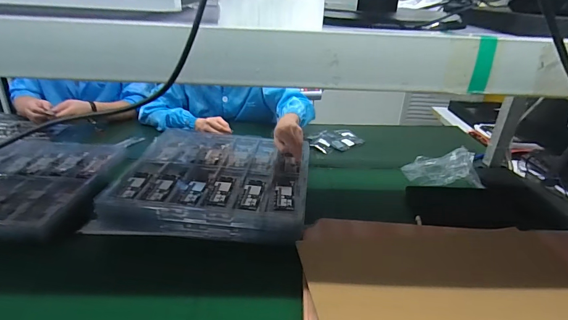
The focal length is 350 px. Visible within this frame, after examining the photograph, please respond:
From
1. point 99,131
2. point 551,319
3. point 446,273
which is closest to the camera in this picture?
point 551,319

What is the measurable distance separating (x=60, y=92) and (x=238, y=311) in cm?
126.6

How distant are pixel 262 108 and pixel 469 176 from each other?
0.762m

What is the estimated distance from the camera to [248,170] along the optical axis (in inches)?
35.49

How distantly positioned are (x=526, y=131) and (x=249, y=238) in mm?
946

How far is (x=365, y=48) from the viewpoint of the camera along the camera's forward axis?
1.031 feet

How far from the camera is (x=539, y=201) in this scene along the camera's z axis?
93.9 cm

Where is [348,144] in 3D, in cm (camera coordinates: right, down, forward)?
(22.4, -5.5, 122.6)

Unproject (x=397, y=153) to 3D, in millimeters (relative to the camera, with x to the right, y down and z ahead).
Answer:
(384, -22, 1200)

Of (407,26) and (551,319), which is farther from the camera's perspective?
(551,319)

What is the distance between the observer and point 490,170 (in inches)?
43.23

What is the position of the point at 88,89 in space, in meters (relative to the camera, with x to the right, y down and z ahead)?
(-0.786, -0.284, 1.423)

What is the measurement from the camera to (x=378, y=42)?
313 millimetres

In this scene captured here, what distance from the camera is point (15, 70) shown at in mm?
349

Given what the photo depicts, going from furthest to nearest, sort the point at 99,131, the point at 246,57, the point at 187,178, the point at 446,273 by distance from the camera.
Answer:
the point at 99,131 → the point at 187,178 → the point at 446,273 → the point at 246,57

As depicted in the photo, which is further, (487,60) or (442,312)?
(442,312)

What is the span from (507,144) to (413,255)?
593 millimetres

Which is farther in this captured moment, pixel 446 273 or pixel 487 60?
pixel 446 273

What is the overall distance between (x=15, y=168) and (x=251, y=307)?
0.760 metres

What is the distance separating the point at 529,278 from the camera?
66.0 centimetres

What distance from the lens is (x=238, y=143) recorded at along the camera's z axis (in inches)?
41.10

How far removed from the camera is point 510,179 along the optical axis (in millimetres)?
1036

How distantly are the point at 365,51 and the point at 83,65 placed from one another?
0.323 m
